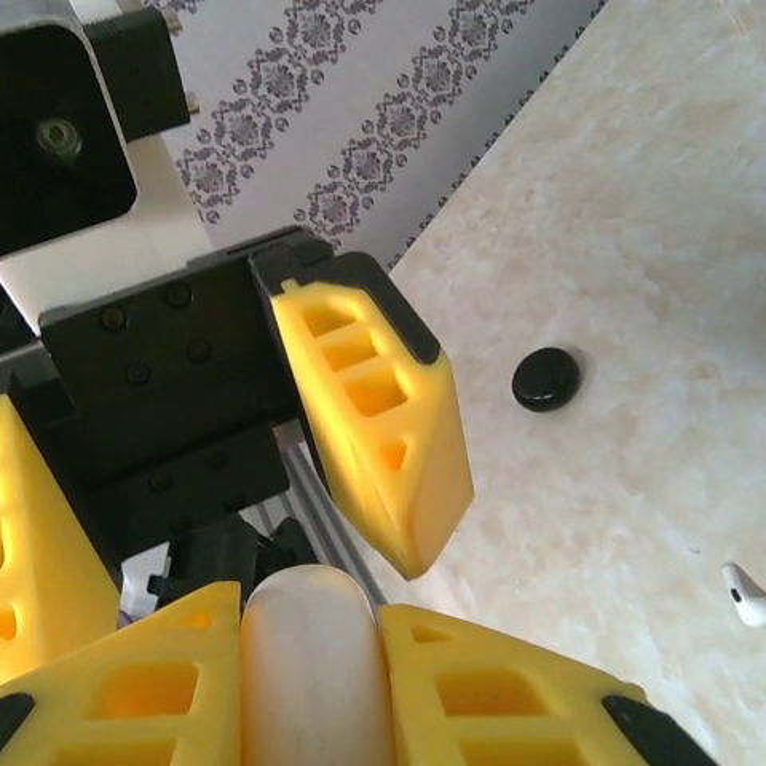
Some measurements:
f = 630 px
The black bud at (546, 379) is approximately 47 millimeters in width.
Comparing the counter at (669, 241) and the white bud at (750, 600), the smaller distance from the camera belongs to the white bud.
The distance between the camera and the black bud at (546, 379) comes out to 440 millimeters.
